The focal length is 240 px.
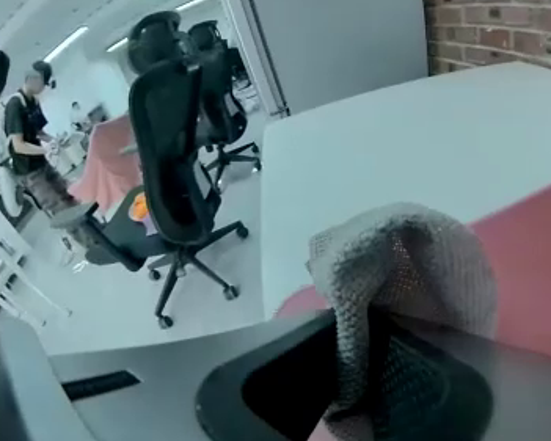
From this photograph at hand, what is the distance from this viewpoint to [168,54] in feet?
2.151

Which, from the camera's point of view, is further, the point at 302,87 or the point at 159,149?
the point at 159,149

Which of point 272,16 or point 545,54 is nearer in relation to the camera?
point 545,54

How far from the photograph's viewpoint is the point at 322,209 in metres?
0.193

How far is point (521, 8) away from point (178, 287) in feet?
5.760

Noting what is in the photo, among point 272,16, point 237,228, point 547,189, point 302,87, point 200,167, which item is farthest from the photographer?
point 237,228

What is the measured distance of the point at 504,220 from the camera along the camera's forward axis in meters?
0.107

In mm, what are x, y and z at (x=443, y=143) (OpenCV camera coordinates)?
(163, -75, 185)

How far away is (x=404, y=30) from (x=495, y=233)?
2.335ft

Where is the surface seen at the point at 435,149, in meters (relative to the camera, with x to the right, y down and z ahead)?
(0.150, -0.067, 0.184)

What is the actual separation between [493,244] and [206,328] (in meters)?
1.196

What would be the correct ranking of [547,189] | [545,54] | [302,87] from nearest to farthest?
1. [547,189]
2. [545,54]
3. [302,87]

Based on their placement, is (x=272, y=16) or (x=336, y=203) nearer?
(x=336, y=203)

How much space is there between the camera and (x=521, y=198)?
0.108 meters

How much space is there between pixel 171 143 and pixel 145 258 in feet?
1.510

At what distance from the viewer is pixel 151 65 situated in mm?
613

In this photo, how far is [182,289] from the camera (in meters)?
1.332

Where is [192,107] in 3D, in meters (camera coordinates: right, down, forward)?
(-0.352, -0.434, 0.913)

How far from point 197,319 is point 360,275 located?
1.235 m

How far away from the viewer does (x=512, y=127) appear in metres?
0.154

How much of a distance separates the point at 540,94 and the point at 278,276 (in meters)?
0.422

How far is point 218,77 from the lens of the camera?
149.3 cm

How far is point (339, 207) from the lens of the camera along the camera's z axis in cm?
18.5
